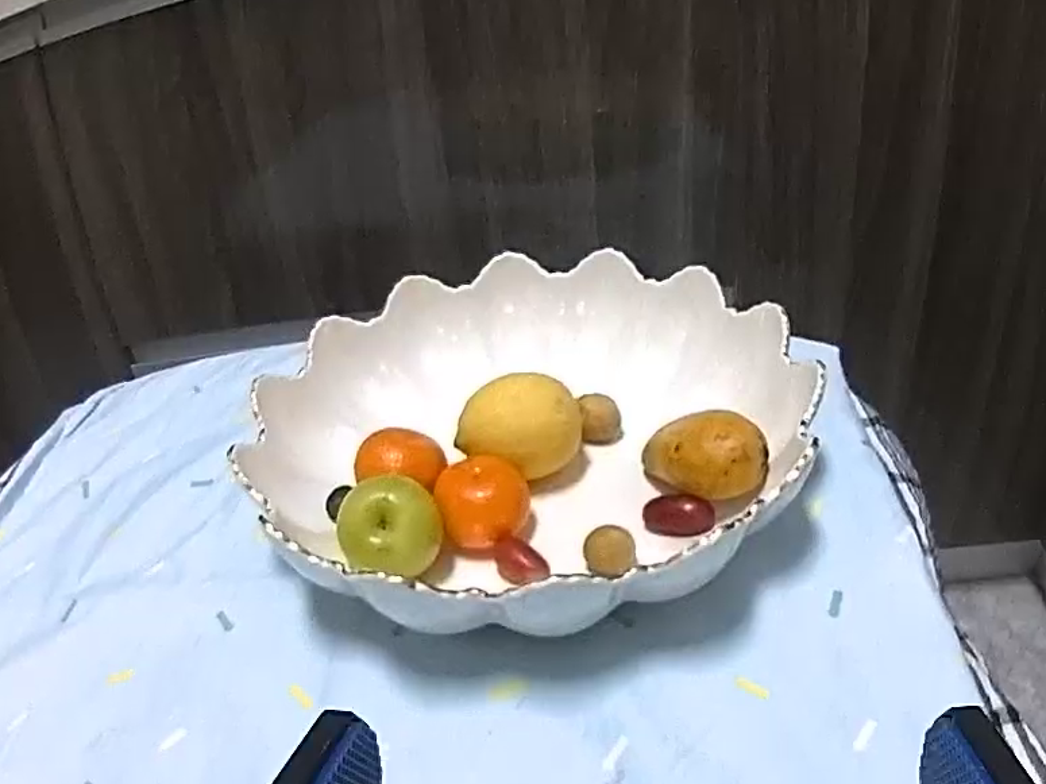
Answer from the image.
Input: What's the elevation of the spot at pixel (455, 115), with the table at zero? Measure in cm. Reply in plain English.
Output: It's 12.2 cm up.
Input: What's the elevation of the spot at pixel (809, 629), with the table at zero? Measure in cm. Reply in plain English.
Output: It's 0.0 cm up.
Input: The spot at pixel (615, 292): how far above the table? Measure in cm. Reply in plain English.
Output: Its height is 4.9 cm.
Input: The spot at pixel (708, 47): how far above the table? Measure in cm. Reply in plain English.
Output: It's 16.4 cm up.
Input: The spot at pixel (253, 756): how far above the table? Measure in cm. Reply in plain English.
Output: It's 0.0 cm up.
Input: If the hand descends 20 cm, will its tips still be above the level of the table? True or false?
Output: False
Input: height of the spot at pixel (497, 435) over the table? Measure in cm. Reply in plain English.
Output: Its height is 4.2 cm.
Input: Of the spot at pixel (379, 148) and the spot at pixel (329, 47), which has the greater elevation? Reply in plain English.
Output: It's the spot at pixel (329, 47).
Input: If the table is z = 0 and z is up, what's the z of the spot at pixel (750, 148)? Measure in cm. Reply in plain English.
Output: It's 7.8 cm up.
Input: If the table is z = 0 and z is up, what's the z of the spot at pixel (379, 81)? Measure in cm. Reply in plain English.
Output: It's 15.9 cm up.
